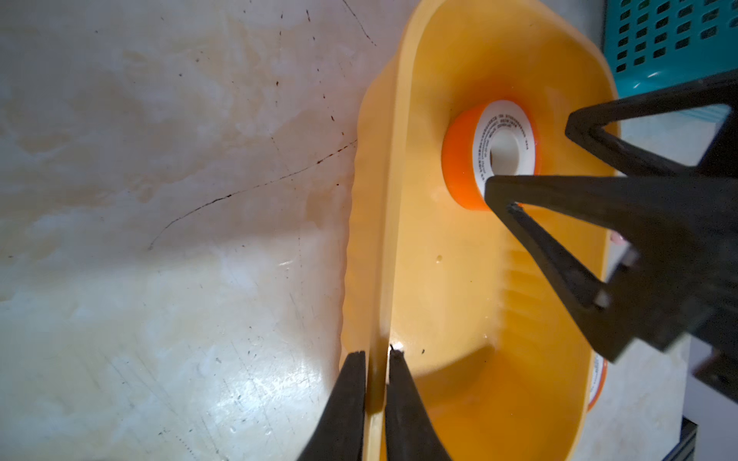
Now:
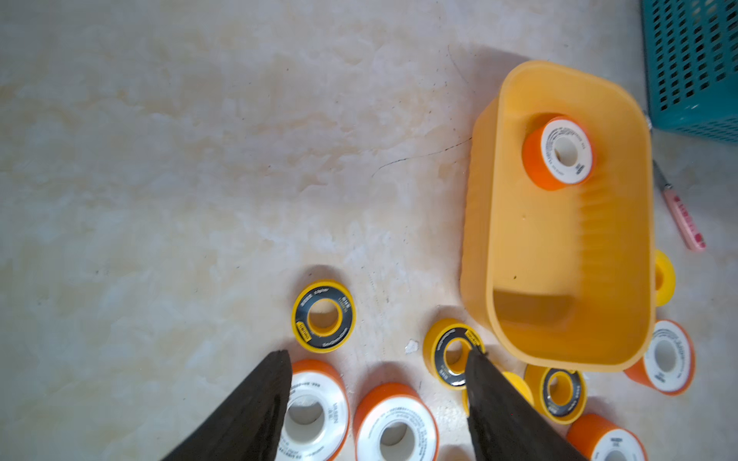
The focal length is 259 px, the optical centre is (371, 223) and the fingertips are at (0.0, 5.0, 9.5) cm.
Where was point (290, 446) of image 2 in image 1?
out of view
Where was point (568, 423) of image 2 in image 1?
out of view
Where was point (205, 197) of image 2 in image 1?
out of view
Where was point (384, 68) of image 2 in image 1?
out of view
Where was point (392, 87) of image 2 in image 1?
[169, 19]
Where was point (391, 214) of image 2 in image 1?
[213, 314]
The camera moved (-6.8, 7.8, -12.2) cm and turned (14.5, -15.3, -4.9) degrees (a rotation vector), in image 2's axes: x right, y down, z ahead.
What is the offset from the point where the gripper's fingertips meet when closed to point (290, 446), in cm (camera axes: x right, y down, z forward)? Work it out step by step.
Match in image 1: out of view, so can't triangulate
Estimated depth: about 19.1 cm
Right of the camera: about -6.0 cm
Down from the camera: about 15.5 cm
Offset = (right, down, depth) - fingertips = (-6.0, 15.5, 19.1) - (0.0, 5.0, 9.5) = (-6.0, 10.5, 9.6) cm
Is that point where the fingertips would close? no
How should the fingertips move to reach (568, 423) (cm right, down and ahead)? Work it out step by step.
Match in image 1: out of view, so can't triangulate
Estimated depth: about 24.1 cm
Right of the camera: about 18.4 cm
Down from the camera: about 17.5 cm
Offset = (right, down, depth) - fingertips = (18.4, 17.5, 24.1) - (0.0, 5.0, 9.5) = (18.4, 12.5, 14.6) cm
Is that point where the fingertips would close? no
